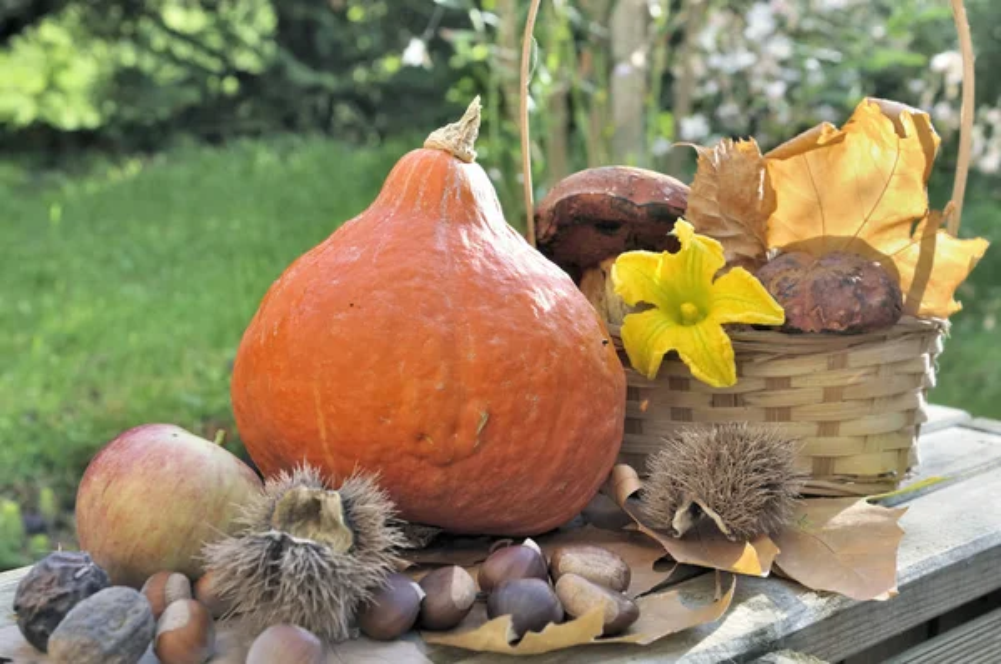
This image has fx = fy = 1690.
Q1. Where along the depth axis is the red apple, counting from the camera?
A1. 28.5 inches.

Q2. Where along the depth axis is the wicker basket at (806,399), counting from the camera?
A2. 33.2 inches.

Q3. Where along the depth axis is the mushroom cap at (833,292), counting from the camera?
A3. 32.5 inches.

